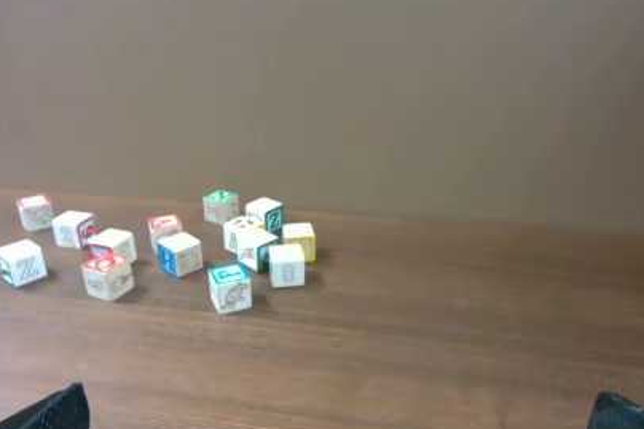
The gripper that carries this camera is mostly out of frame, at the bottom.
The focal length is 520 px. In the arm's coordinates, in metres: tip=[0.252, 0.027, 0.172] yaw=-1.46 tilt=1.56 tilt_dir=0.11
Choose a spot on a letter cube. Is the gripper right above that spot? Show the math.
Letter cube: pixel (227, 276)
Spot straight below the gripper: below the picture
Error right in the picture ≈ -0.091 m
Error up in the picture ≈ 0.303 m
Picture right, in the arm's axes = (cos(yaw), sin(yaw)) = (cos(-1.46), sin(-1.46)) = (0.111, -0.994)
Picture up, in the arm's axes = (-sin(yaw), cos(yaw)) = (0.994, 0.111)
Move = error right × picture right + error up × picture up = -0.091 × (0.111, -0.994) + 0.303 × (0.994, 0.111) = (0.291, 0.124) m
New position = tip + move = (0.252, 0.027) + (0.291, 0.124) = (0.543, 0.151) m
Distance to move = √(0.291² + 0.124²) = 0.316 m
Lined up (within 0.02 m)? 0.316 ≥ 0.02, so no
